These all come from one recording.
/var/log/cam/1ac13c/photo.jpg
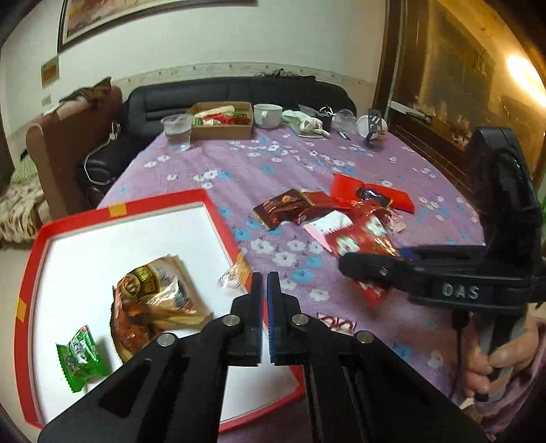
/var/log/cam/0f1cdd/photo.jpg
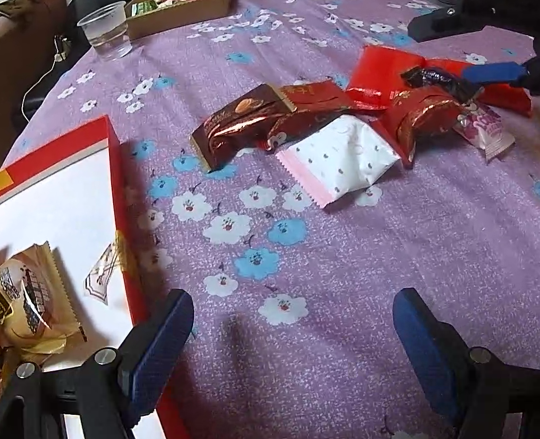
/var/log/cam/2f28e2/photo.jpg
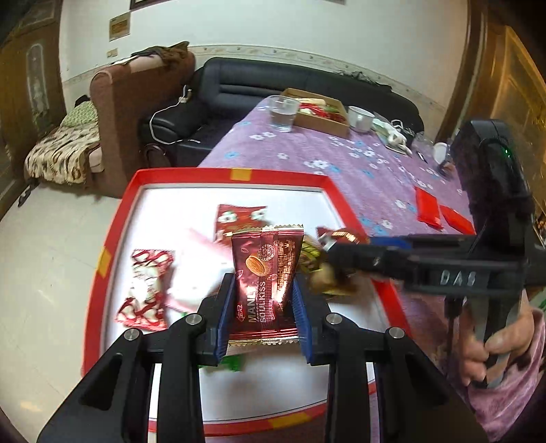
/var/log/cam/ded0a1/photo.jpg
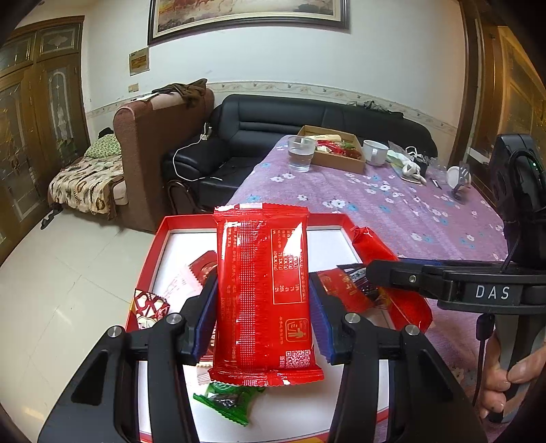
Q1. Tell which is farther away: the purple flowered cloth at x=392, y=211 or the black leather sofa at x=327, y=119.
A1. The black leather sofa

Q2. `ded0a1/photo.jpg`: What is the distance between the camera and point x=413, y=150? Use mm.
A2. About 1289 mm

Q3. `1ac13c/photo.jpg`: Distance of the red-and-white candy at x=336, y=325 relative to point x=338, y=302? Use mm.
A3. About 27 mm

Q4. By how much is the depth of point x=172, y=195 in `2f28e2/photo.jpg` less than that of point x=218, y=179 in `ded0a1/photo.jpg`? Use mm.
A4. 976 mm

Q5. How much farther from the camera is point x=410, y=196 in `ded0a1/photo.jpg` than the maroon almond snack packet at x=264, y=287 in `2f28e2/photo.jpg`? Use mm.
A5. 315 mm

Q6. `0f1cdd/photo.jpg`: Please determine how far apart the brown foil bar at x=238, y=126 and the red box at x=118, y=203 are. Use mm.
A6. About 91 mm

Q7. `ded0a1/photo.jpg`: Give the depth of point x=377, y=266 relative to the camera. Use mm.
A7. About 126 mm

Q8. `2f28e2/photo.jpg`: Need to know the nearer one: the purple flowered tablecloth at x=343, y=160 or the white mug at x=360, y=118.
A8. The purple flowered tablecloth

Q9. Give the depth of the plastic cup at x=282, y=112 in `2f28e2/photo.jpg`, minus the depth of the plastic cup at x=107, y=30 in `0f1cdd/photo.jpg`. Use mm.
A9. 103 mm

